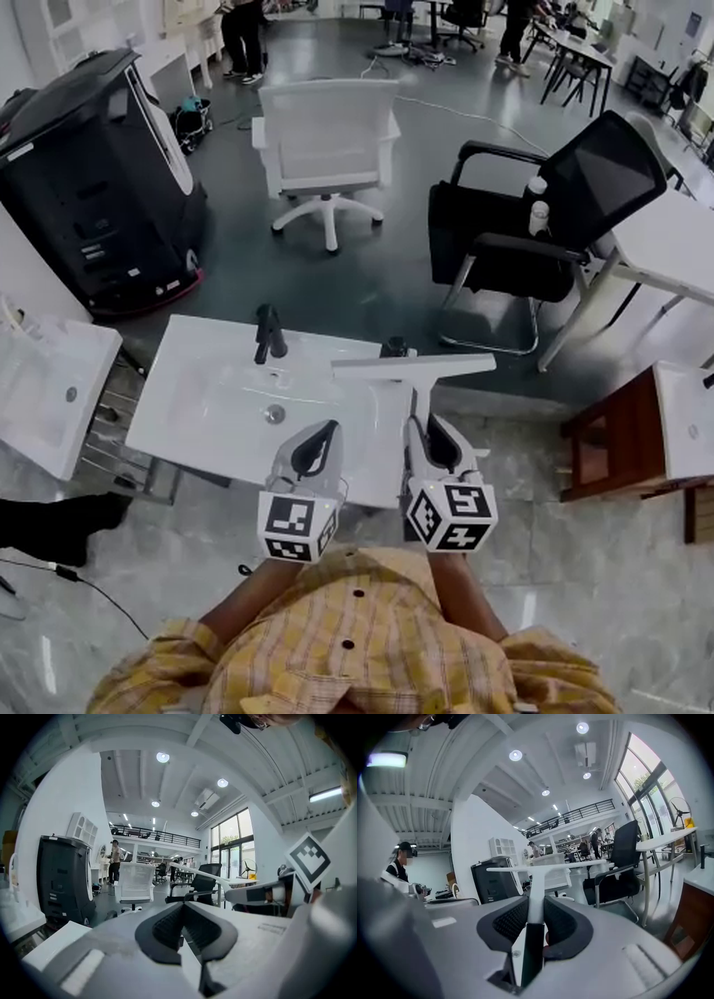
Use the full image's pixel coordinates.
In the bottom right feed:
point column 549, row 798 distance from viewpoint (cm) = 504
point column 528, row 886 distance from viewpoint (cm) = 242
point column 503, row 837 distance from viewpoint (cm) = 311
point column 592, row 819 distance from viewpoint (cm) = 418
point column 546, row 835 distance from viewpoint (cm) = 560
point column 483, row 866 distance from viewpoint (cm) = 115
